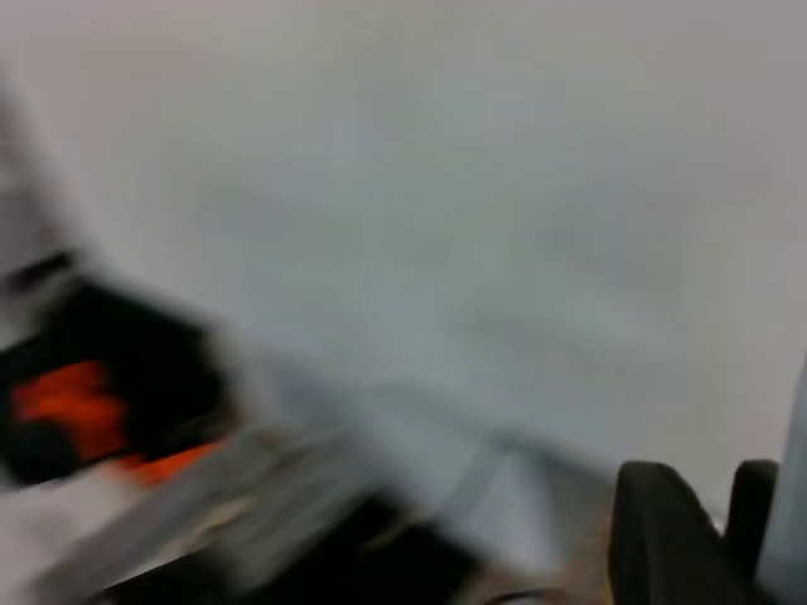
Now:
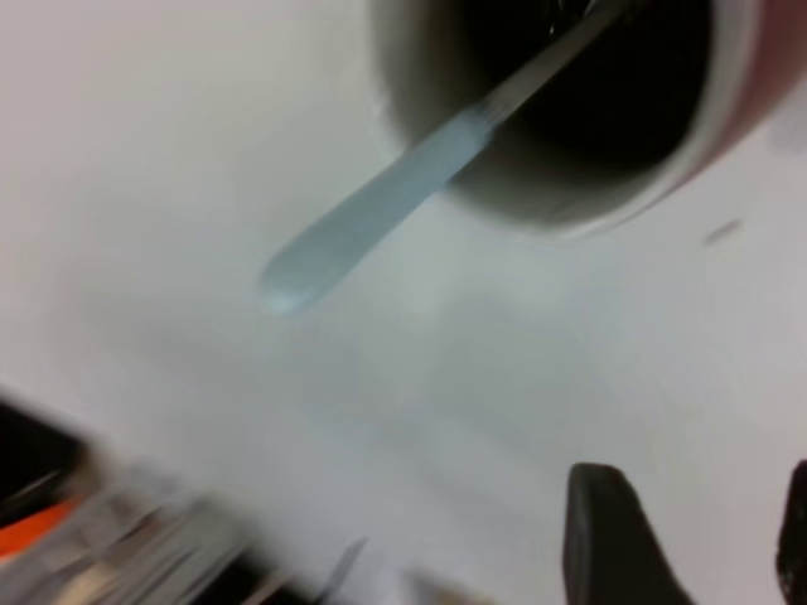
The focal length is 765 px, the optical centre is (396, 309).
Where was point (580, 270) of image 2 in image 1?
[678, 57]
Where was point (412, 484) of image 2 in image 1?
[495, 348]
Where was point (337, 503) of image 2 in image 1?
[420, 378]
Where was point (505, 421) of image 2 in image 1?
[591, 260]
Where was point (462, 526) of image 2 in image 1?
[543, 393]
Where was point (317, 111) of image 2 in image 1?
out of view
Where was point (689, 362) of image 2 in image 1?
[795, 157]
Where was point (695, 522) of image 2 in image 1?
[796, 363]
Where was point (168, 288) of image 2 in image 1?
[269, 151]
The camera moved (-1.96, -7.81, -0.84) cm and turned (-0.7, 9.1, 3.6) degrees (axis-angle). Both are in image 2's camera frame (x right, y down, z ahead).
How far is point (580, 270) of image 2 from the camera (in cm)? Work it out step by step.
Same point in image 1: (678, 57)
Lens distortion: small
Without the rotation = (678, 57) rotated by (0.7, -9.1, -3.6) degrees = (532, 45)
Disparity in y = 45 - 270 = -225 px
Pixels from centre = 45 - 309 = -264 px
Depth = (focal length × move down - pixels from centre × move ahead) / disparity = (765 × (-7.81) - (-264) × (-0.84)) / (-225) = (-5974.65 - 221.76) / (-225) = -6196.41 / (-225) = 27.5 cm
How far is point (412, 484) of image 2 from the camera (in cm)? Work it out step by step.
Same point in image 1: (495, 348)
Lens distortion: small
Without the rotation = (495, 348) rotated by (0.7, -9.1, -3.6) degrees = (375, 336)
Disparity in y = 336 - 484 = -148 px
Pixels from centre = 336 - 309 = 27 px
Depth = (focal length × move down - pixels from centre × move ahead) / disparity = (765 × (-7.81) - 27 × (-0.84)) / (-148) = (-5974.65 - (-22.68)) / (-148) = -5951.97 / (-148) = 40.2 cm
